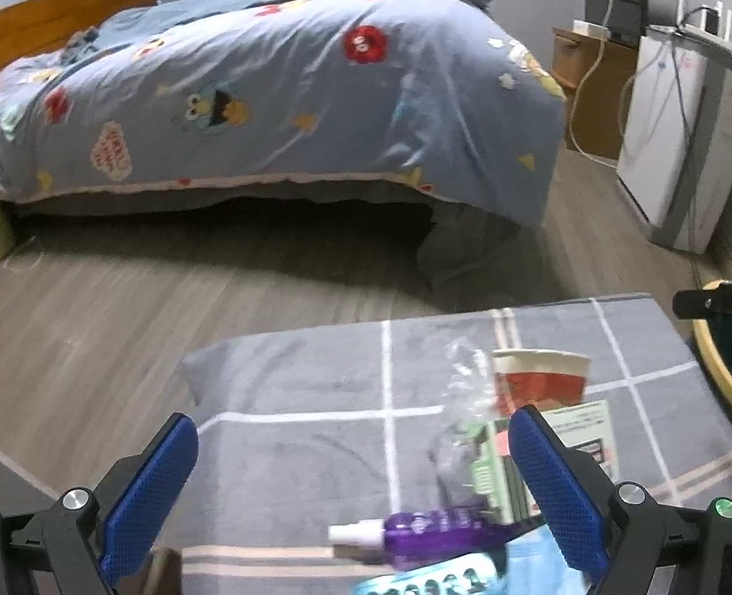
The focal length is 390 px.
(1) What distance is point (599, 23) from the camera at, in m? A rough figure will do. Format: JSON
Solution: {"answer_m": 1.20}
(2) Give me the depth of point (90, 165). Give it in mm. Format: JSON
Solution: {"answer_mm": 805}
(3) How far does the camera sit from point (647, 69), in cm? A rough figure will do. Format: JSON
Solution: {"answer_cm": 80}
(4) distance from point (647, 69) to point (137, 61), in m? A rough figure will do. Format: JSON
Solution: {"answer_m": 1.39}
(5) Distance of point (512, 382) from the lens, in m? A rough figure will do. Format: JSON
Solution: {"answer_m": 0.28}
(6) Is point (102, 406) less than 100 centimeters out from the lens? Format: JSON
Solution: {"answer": true}
